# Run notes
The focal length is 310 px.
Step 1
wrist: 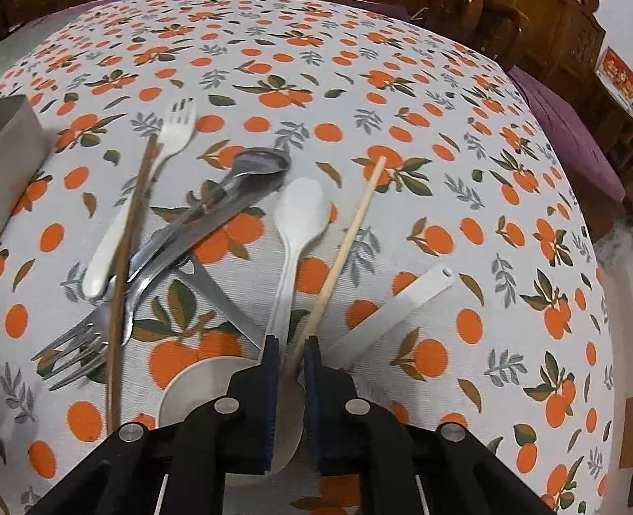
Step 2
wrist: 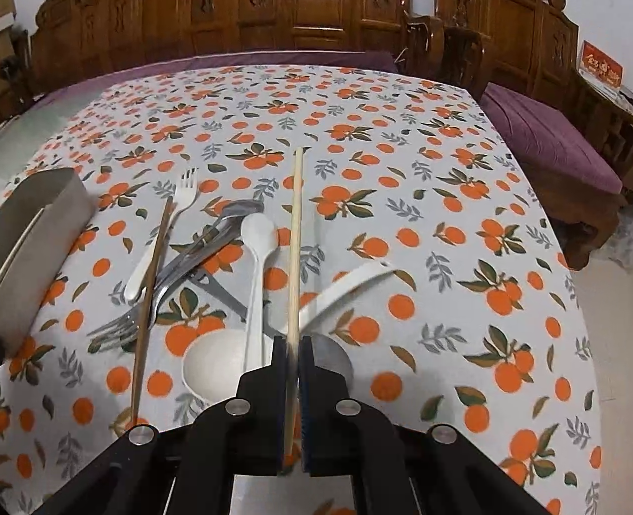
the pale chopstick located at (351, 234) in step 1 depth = 7.0 inches.
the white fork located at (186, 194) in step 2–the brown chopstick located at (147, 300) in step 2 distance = 5.1 inches.
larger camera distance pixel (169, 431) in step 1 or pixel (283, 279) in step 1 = Pixel (283, 279) in step 1.
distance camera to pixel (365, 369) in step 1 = 5.6 inches.
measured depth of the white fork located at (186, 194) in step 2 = 11.5 inches.
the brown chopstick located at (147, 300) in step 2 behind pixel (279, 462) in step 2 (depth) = 5.7 inches.
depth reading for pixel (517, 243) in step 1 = 8.1 inches.
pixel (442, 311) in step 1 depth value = 6.5 inches.
